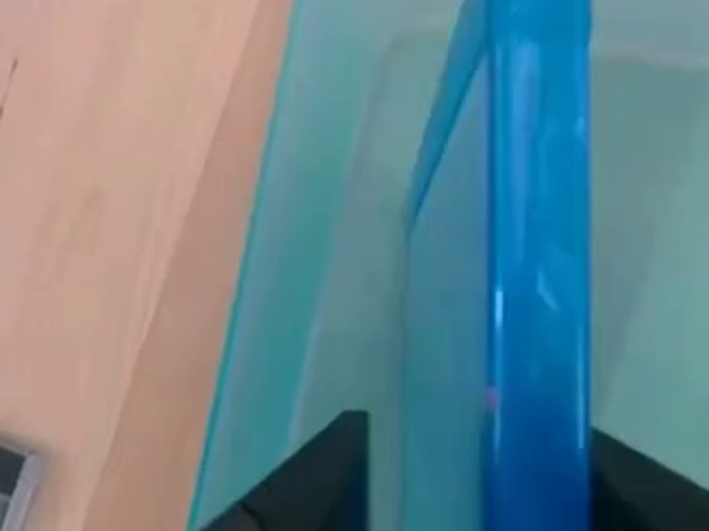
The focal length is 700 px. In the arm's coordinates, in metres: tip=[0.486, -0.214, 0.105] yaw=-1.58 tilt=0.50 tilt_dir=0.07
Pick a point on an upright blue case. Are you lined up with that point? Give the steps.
Upright blue case: at (538, 270)
Going straight down, the gripper lands at: (442, 450)
Gap right in the picture ≈ 0.008 m
Gap up in the picture ≈ 0.019 m
Picture right, in the arm's axes = (cos(yaw), sin(yaw)) = (cos(-1.58), sin(-1.58)) = (-0.009, -1.000)
Picture up, in the arm's axes = (-sin(yaw), cos(yaw)) = (1.000, -0.009)
Move = gap right × picture right + gap up × picture up = 0.008 × (-0.009, -1.000) + 0.019 × (1.000, -0.009) = (0.019, -0.008) m
New position = tip + move = (0.486, -0.214) + (0.019, -0.008) = (0.505, -0.222) m
Distance to move = √(0.019² + (-0.008)²) = 0.021 m
Lined up (within 0.02 m)? 0.021 ≥ 0.02, so no
